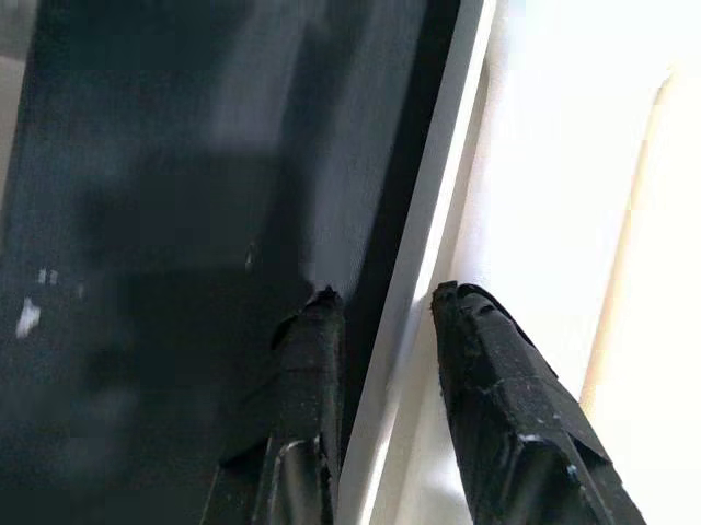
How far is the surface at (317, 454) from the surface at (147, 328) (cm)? 7.9 cm
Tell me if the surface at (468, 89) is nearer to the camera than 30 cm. Yes
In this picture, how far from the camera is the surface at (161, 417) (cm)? 12.0 cm
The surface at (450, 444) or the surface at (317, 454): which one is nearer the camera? The surface at (317, 454)
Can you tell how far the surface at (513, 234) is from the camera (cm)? 11.4 cm
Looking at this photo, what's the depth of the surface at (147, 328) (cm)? 12.0 cm
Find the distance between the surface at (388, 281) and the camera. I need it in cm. 12.1 cm
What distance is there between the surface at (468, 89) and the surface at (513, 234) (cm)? 3.8 cm
